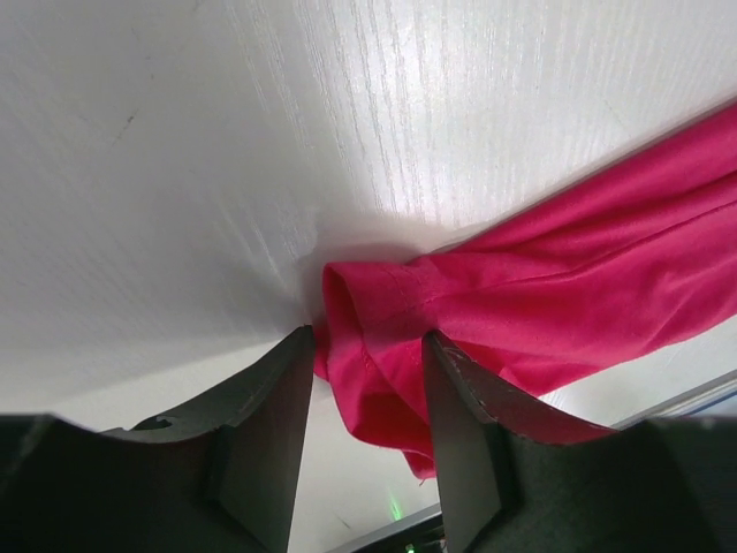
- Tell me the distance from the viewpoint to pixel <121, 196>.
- 0.098 m
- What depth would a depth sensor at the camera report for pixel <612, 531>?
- 0.040 m
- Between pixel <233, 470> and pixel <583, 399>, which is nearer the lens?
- pixel <233, 470>
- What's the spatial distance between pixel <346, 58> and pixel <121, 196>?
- 0.057 m
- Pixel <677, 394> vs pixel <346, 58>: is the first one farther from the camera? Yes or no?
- yes
